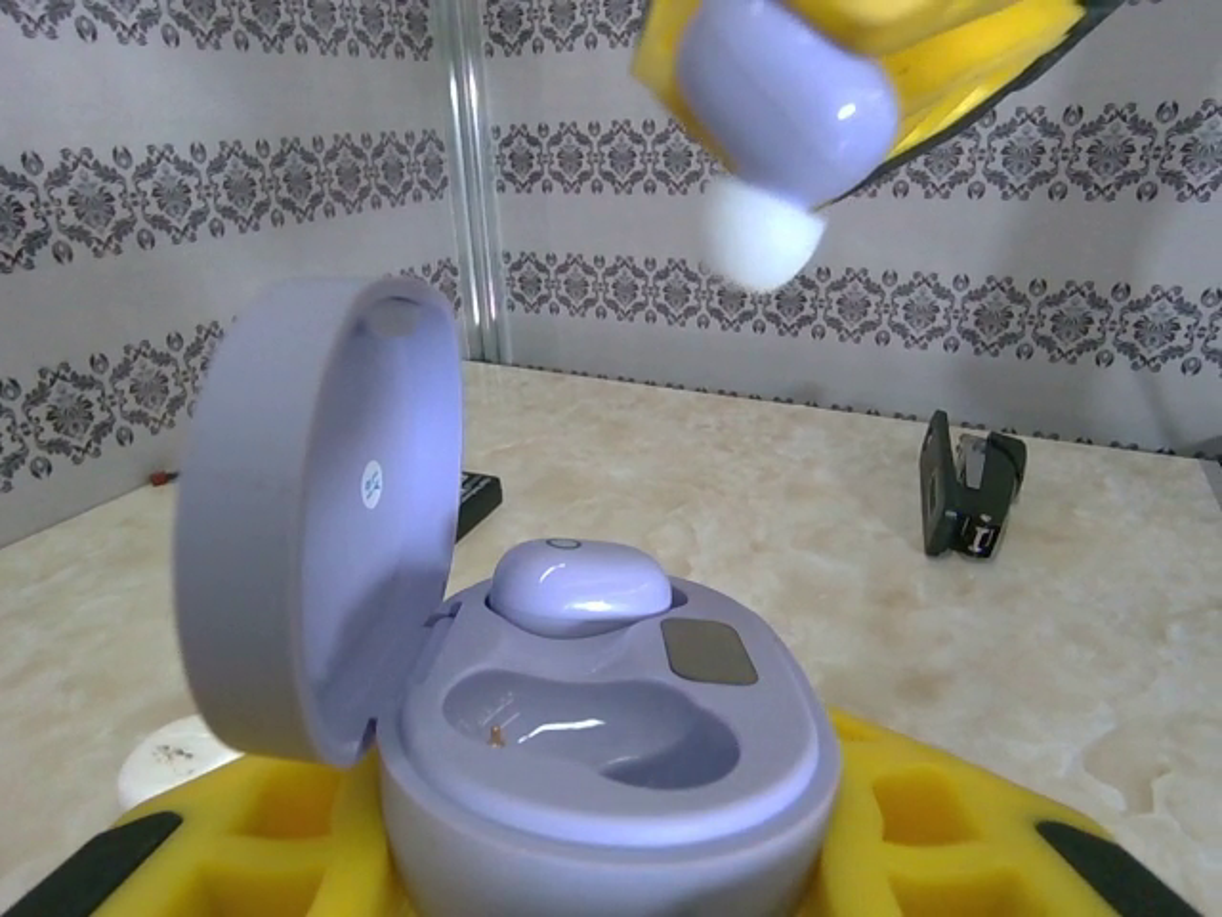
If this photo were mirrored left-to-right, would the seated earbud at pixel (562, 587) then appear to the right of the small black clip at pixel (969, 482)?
Yes.

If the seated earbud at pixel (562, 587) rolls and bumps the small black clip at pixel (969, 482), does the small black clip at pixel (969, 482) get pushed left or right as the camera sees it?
Right.

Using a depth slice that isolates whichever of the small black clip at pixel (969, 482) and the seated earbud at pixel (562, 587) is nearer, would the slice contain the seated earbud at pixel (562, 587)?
Yes.

